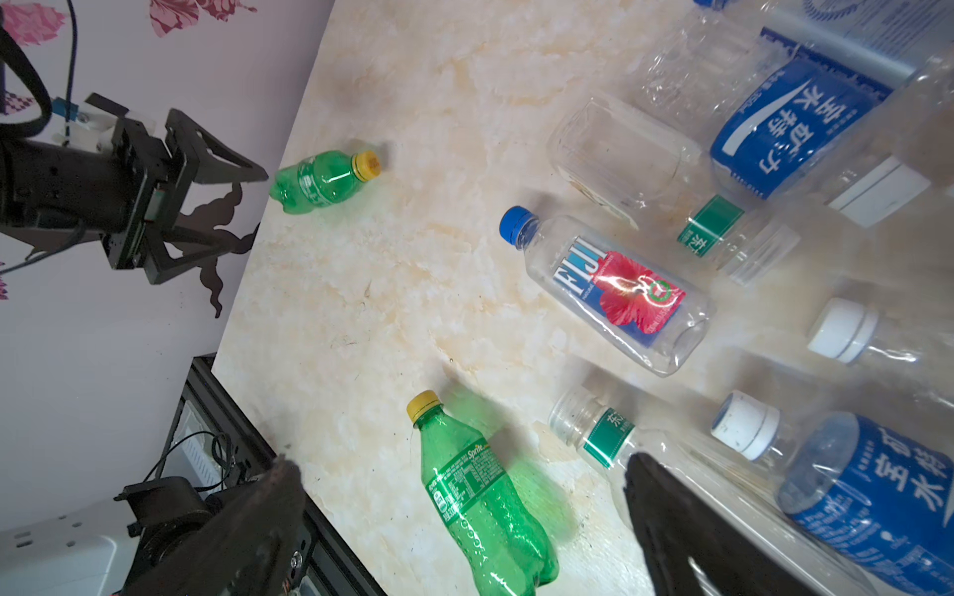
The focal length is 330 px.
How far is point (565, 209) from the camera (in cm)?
30.1
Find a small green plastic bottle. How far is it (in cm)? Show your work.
Pixel: (501, 539)
Edges: (438, 513), (509, 478)
Span in pixels = √((509 - 438)² + (513 - 478)²) = 79 px
Physical span ≈ 5.9 cm
Depth = focal length × physical span / span in pixels = 330 × 5.9 / 79 = 24.6 cm
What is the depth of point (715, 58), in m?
0.210
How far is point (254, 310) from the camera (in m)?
0.531
